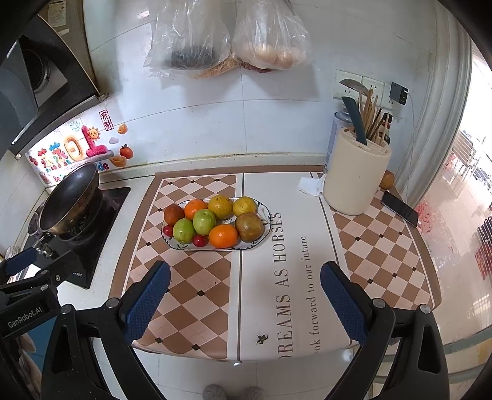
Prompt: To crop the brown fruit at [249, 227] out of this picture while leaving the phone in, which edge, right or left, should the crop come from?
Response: left

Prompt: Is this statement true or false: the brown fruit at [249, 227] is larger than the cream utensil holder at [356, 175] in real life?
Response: false

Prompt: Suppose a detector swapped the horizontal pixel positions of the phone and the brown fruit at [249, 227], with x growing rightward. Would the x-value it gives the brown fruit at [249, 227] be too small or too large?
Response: too large

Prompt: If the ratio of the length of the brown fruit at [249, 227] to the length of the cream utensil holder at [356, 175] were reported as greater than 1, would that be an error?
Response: yes

